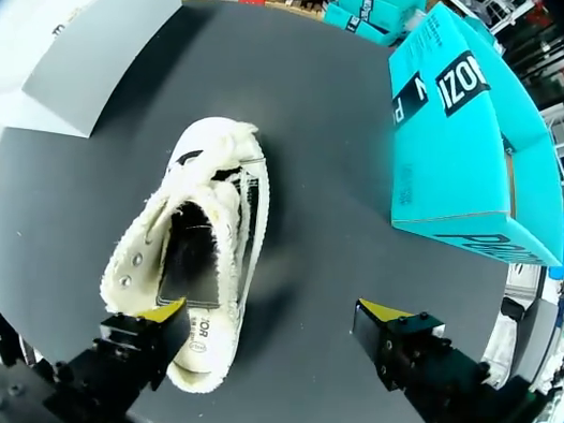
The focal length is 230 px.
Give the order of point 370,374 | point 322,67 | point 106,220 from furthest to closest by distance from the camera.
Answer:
point 322,67
point 370,374
point 106,220

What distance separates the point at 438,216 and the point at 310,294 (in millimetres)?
150

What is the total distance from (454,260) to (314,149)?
26.2 cm

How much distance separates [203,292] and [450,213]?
0.654 ft

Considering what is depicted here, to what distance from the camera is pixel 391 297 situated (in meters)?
0.239

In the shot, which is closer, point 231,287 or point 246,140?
point 231,287

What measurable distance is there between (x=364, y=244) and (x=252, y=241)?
12.8cm

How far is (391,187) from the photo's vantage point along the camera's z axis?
0.253m

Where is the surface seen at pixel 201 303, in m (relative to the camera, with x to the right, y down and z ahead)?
(-0.052, 0.058, 0.129)

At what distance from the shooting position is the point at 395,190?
246 mm

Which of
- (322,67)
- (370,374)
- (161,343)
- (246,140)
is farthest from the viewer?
(322,67)

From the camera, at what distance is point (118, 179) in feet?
0.682

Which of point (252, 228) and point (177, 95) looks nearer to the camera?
point (252, 228)

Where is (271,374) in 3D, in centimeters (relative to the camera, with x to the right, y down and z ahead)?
(-1.0, 18.4, 20.8)

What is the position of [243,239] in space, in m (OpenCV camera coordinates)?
(-0.029, 0.022, 0.170)

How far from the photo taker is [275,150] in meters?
0.236

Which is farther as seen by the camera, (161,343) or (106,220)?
(106,220)

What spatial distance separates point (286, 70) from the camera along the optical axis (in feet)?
0.827

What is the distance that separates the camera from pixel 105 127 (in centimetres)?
21.1

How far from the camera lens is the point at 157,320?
0.075 m

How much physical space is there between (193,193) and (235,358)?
184 mm

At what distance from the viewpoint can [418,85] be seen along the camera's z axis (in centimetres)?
20.6

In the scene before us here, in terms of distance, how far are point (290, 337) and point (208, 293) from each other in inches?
5.16
